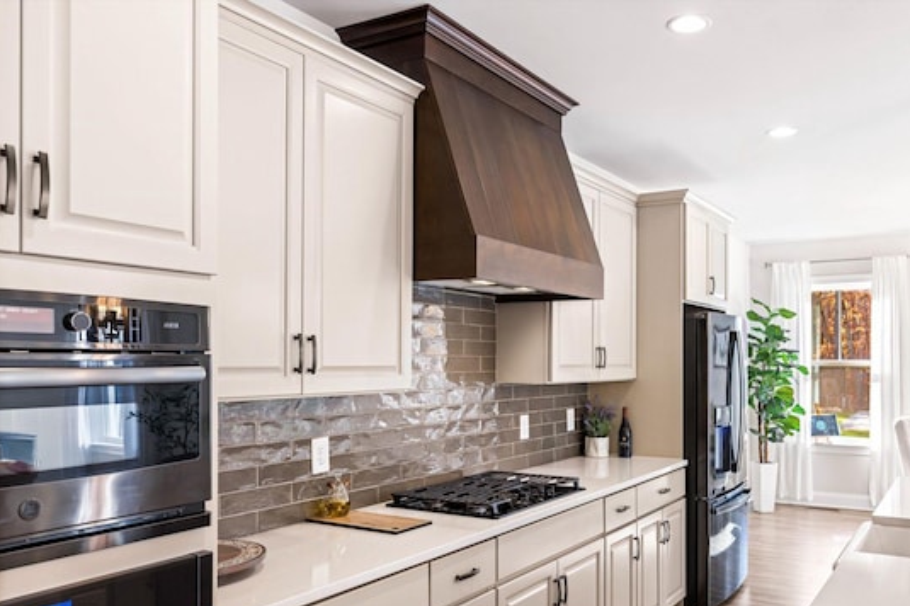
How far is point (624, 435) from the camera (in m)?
4.324
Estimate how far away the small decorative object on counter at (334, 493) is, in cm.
257.2
